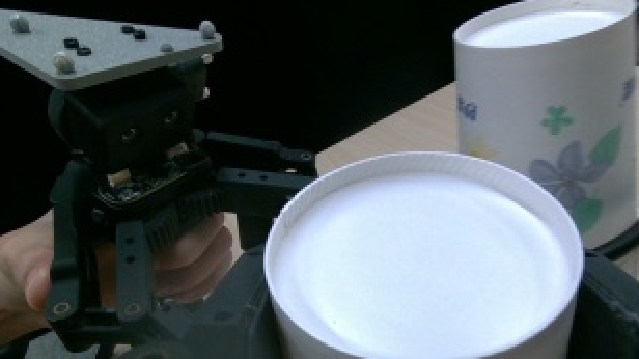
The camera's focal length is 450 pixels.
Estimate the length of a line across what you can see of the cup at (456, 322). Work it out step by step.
True size ~ 4.7 cm
Edges: (279, 322), (571, 322)
Apparent size = 571 - 279 = 292 px
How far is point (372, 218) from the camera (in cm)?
8.8
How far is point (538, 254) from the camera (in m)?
0.081
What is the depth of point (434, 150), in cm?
48.2
